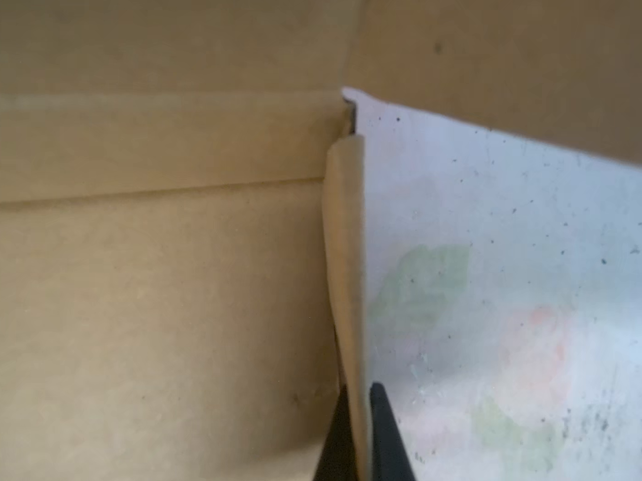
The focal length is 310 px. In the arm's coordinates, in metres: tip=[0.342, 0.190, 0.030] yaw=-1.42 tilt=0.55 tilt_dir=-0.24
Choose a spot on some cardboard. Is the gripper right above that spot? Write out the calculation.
Cardboard: at (110, 280)
Spot straight below the gripper: (346, 377)
Gap right in the image ≈ -0.072 m
Gap up in the image ≈ 0.034 m
Image right, in the arm's axes = (cos(yaw), sin(yaw)) = (cos(-1.42), sin(-1.42)) = (0.150, -0.989)
Image up, in the arm's axes = (-sin(yaw), cos(yaw)) = (0.989, 0.150)
Move = gap right × image right + gap up × image up = -0.072 × (0.150, -0.989) + 0.034 × (0.989, 0.150) = (0.023, 0.076) m
New position = tip + move = (0.342, 0.190) + (0.023, 0.076) = (0.365, 0.266) m
Distance to move = √(0.023² + 0.076²) = 0.079 m
Lined up (within 0.02 m)? 0.079 ≥ 0.02, so no
